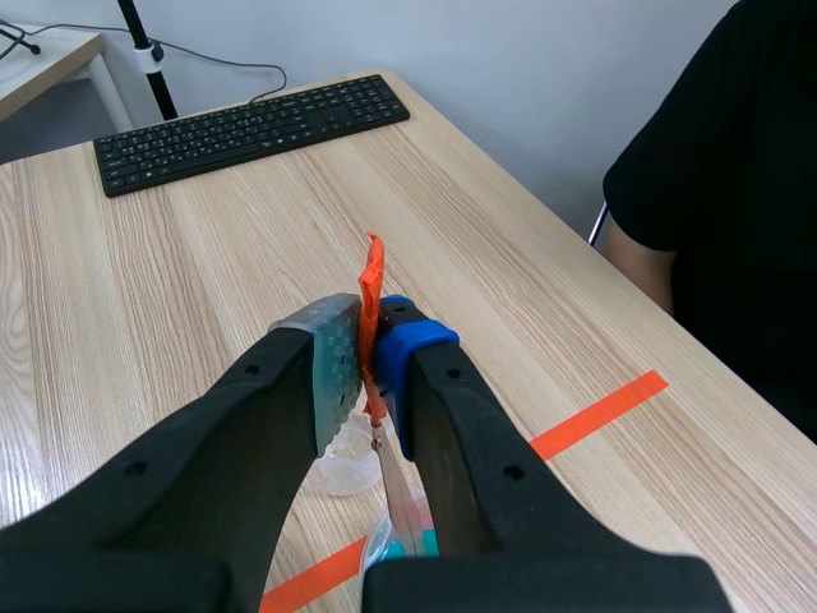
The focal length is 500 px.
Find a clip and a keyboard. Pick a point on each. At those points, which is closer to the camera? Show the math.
Clip: pixel (372, 307), depth ≈ 12.1 cm
Keyboard: pixel (249, 124), depth ≈ 70.0 cm
Compare the depths: 12.1 < 70.0
Answer: clip
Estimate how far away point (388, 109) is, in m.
0.737
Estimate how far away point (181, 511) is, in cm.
6.4
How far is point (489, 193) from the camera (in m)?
0.640
